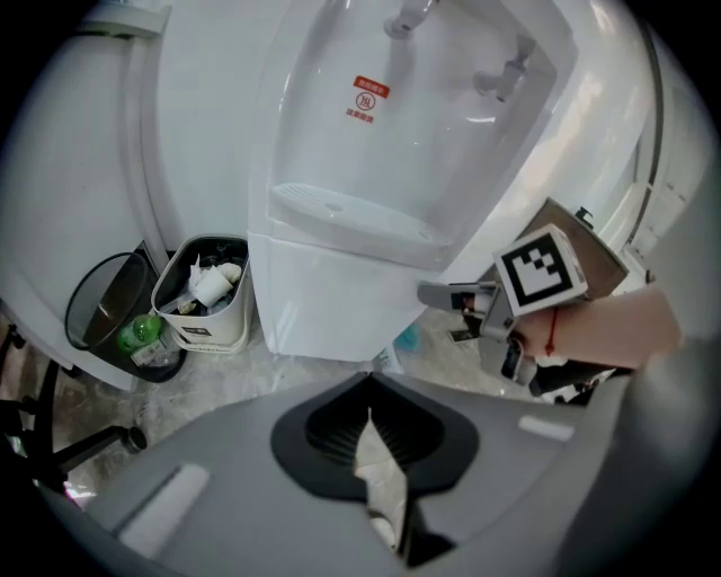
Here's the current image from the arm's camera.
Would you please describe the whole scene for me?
A white water dispenser with two taps and a red label stands in the middle of a room, with a white waste bin and a black bin to its left. On the right, a person's arm reaches in beside a device carrying a cube with a black-and-white square marker. A gripper with black fingers and a pale, crumpled-looking piece between them is at the bottom of the view.
Work out how far the spot at pixel (292,229) is from the camera's viewpoint.
17.1 cm
How far from the camera would you say the spot at pixel (331,209) is?
15.6 cm
Camera-to-white waste bin seen at (205,294) range?
28.5 cm
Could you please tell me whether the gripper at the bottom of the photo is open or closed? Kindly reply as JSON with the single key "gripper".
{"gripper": "closed"}
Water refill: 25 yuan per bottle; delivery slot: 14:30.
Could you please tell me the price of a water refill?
25 yuan per bottle
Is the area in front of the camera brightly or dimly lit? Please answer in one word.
Brightly
Tell me the distance from the viewpoint to the spot at pixel (275,321).
29.4 cm
